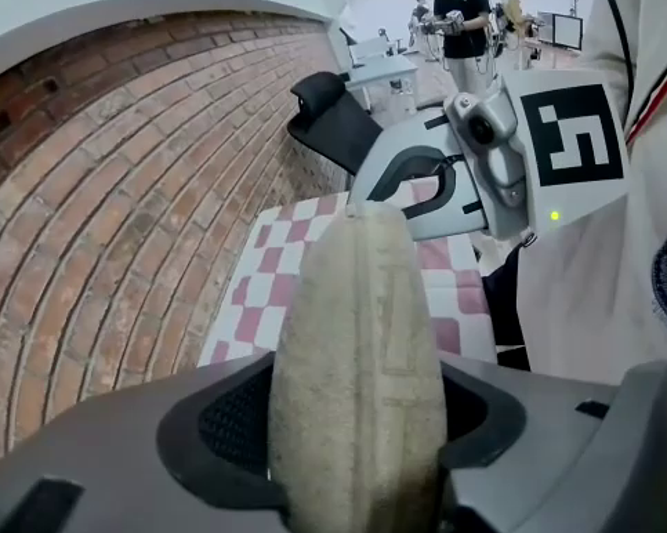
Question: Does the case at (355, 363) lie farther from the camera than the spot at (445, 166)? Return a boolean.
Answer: false

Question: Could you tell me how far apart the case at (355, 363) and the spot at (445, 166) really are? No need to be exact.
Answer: roughly 132 mm

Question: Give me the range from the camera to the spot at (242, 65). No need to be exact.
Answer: roughly 581 mm

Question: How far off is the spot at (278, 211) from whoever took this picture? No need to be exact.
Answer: roughly 648 mm

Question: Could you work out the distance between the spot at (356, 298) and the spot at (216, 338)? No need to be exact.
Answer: roughly 518 mm

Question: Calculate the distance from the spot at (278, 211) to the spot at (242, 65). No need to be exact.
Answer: roughly 648 mm

